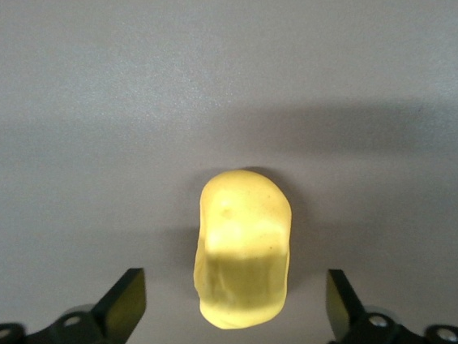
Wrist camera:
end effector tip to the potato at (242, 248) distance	2.3 cm
